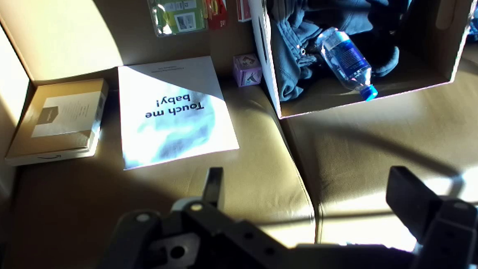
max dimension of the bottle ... 18.5cm
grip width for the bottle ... 6.7cm
